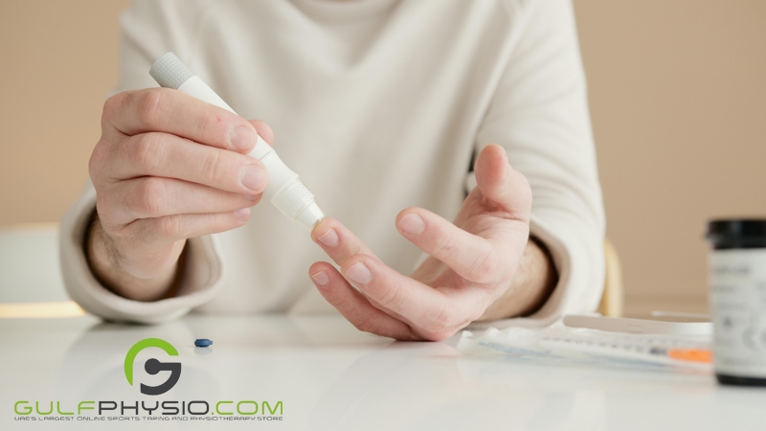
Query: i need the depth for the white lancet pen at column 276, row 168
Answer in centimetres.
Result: Approximately 47.7 centimetres
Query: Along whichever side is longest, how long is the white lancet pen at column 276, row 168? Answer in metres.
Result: Approximately 0.108 metres
